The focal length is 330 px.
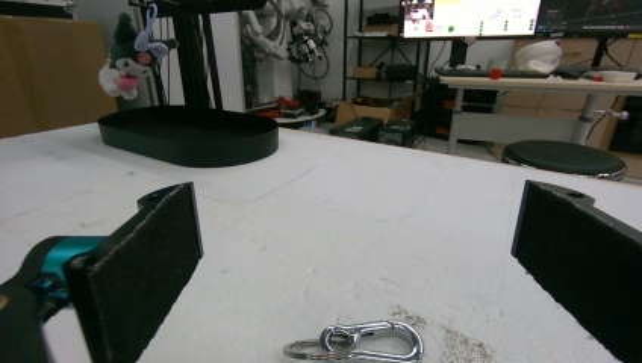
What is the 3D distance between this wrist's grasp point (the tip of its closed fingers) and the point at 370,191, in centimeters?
20.9

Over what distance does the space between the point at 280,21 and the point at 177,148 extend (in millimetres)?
3307

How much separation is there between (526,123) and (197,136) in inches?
66.82

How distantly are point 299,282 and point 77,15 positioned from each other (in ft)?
8.756

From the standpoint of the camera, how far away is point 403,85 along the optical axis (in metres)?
3.077

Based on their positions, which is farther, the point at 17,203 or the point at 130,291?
the point at 17,203

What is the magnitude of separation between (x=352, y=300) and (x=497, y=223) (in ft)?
0.494

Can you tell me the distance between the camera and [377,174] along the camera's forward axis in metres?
0.359

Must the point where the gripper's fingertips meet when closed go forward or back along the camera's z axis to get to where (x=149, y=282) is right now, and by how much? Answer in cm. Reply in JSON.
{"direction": "back", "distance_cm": 4.6}

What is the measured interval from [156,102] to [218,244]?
2.270 metres

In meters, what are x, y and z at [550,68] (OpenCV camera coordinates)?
(1.029, -0.503, 1.464)

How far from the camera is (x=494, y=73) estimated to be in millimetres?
1298

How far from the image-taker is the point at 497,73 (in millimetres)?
1292

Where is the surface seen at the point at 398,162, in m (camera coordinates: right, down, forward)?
(0.093, -0.022, 0.393)

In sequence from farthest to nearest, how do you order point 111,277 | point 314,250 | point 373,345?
1. point 314,250
2. point 373,345
3. point 111,277

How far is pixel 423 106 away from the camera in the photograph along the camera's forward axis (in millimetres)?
2779

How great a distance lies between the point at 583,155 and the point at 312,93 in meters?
2.740

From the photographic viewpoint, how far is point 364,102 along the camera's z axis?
9.570ft

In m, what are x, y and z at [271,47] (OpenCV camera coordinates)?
(-0.466, -1.270, 3.126)

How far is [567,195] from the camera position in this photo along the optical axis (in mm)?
80

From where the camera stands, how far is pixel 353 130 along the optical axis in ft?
5.607

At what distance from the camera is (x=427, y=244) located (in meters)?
0.235

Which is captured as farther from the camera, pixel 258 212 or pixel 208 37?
pixel 208 37

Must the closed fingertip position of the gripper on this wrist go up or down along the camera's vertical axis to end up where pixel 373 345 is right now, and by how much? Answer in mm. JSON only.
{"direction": "down", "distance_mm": 73}

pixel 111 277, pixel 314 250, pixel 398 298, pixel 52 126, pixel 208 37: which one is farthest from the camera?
pixel 52 126

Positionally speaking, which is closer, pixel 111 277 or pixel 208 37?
pixel 111 277

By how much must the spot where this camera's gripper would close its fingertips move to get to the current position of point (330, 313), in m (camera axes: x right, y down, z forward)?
(-0.003, 0.065, 0.064)
